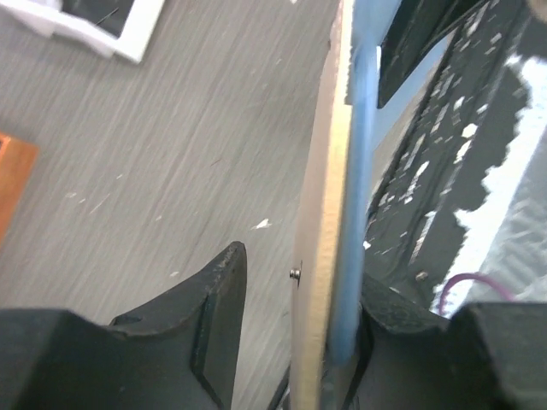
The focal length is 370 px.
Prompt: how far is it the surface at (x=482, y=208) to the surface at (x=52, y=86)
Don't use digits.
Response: Fifty-four centimetres

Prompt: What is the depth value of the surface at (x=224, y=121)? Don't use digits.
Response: Forty-five centimetres

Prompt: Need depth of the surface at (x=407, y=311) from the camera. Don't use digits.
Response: Eight centimetres

